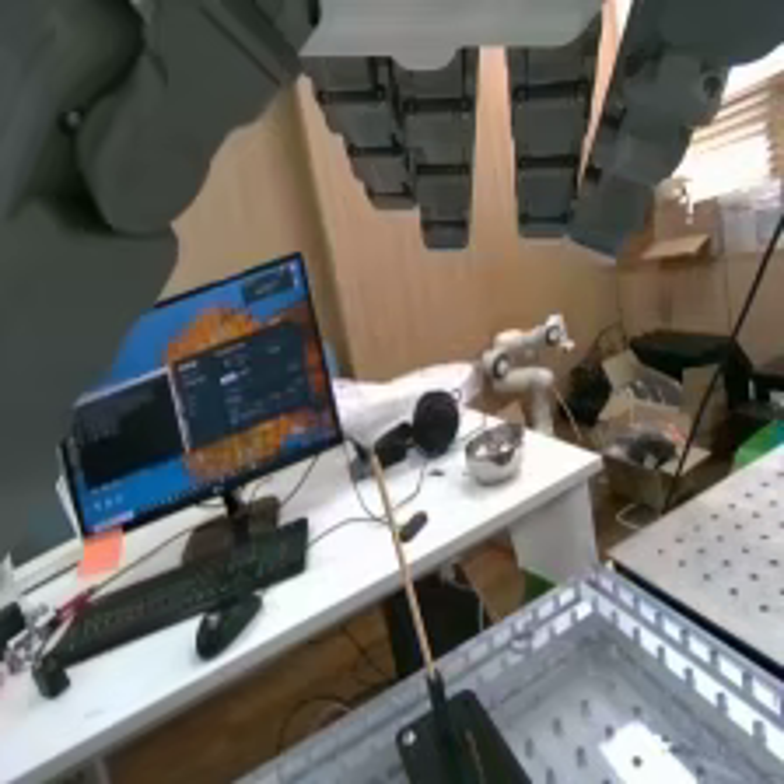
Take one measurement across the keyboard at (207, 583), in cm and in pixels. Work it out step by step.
Real size ≈ 43.6 cm
Opposite edges: (61, 641), (305, 545)
Size in pixels = √((305 − 61)² + (641 − 545)²) = 262 px
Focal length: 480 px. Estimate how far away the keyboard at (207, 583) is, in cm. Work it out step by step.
Distance = focal length × real size ÷ size in pixels = 480 × 43.6 ÷ 262 = 79.9 cm
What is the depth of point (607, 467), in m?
2.325
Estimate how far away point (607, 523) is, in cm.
213.8
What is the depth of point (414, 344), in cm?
266.7
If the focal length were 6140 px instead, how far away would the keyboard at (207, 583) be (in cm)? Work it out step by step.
Distance = focal length × real size ÷ size in pixels = 6140 × 43.6 ÷ 262 = 1021.8 cm
